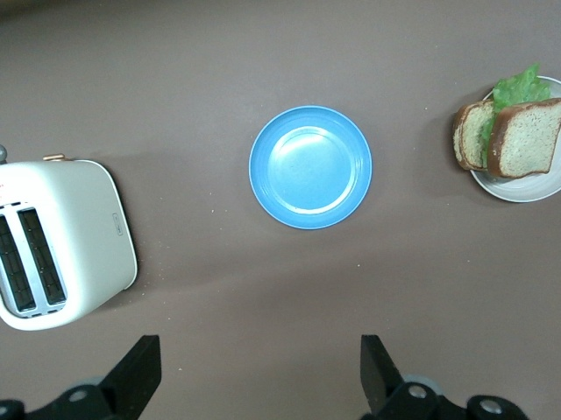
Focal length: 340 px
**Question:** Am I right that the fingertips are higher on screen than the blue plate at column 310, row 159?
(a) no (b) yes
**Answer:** a

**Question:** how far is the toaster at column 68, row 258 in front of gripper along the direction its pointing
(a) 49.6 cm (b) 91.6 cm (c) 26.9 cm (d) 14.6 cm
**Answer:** c

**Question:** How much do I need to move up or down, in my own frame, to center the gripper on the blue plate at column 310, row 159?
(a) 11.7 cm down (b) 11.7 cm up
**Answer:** b

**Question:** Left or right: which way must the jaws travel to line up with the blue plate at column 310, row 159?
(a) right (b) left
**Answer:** a

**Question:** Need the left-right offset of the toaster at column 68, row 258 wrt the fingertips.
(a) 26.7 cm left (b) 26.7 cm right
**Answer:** a

